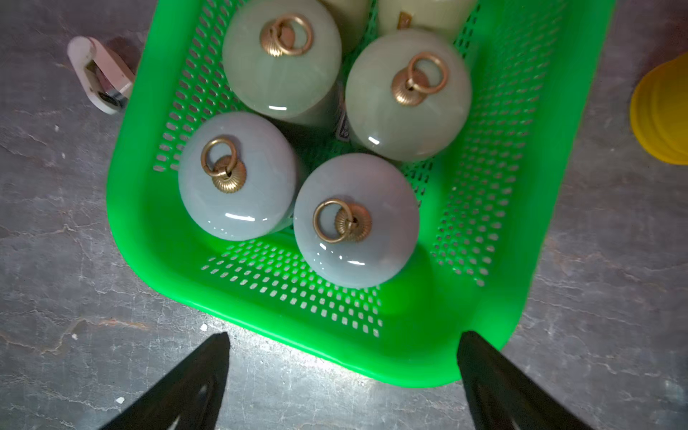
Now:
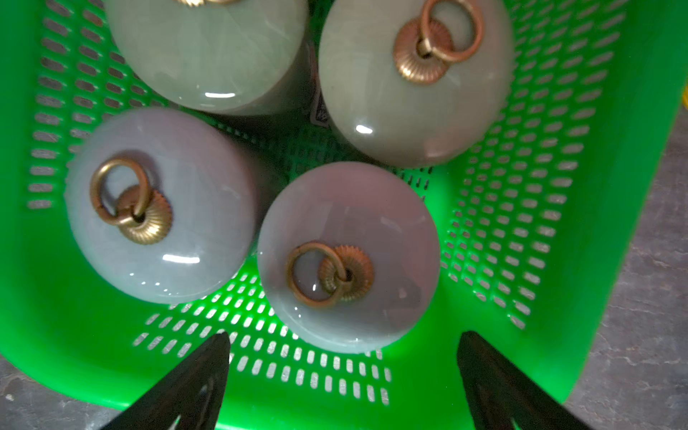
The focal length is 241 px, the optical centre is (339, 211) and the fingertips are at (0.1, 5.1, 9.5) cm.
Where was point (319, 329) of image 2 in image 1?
[330, 263]
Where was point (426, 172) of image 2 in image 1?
[423, 181]
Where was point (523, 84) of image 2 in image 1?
[490, 125]
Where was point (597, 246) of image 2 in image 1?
[526, 234]
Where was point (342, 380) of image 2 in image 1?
[344, 318]
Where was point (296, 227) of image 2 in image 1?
[323, 191]
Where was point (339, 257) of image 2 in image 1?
[349, 209]
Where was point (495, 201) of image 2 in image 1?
[467, 208]
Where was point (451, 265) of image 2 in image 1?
[439, 253]
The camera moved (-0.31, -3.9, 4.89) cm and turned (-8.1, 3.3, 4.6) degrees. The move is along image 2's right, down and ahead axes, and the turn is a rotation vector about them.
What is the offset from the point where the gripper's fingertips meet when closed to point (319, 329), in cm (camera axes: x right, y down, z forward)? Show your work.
In image 1: (330, 263)
Lens distortion: small
With the camera's turn undone = (330, 263) rotated by (8.1, -3.3, -4.6) degrees = (319, 229)
Disparity in y = 229 - 329 = -100 px
Pixels from centre = 229 - 211 = 18 px
Depth = (focal length · move down - pixels from centre · move ahead) / disparity = (241 · (-3.9) - 18 · 4.89) / (-100) = (-939.9 - 88.02) / (-100) = -1027.92 / (-100) = 10.3 cm
Right of the camera ≈ -0.8 cm
Down from the camera ≈ 4.7 cm
Offset = (right, down, depth) - fingertips = (-0.8, 4.7, 10.3) - (0.1, 5.1, 9.5) = (-0.9, -0.4, 0.8) cm
Between the fingers? maybe
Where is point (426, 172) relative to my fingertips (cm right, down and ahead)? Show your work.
In image 1: (423, 181)
Lens distortion: small
With the camera's turn undone = (423, 181) rotated by (8.1, -3.3, -4.6) degrees = (406, 140)
Disparity in y = 140 - 172 = -32 px
Pixels from centre = 140 - 211 = -71 px
Depth = (focal length · move down - pixels from centre · move ahead) / disparity = (241 · (-3.9) - (-71) · 4.89) / (-32) = (-939.9 - (-347.19)) / (-32) = -592.71 / (-32) = 18.5 cm
Right of the camera ≈ 6.7 cm
Down from the camera ≈ -2.8 cm
Offset = (right, down, depth) - fingertips = (6.7, -2.8, 18.5) - (0.1, 5.1, 9.5) = (6.6, -7.9, 9.0) cm
Between the fingers? no
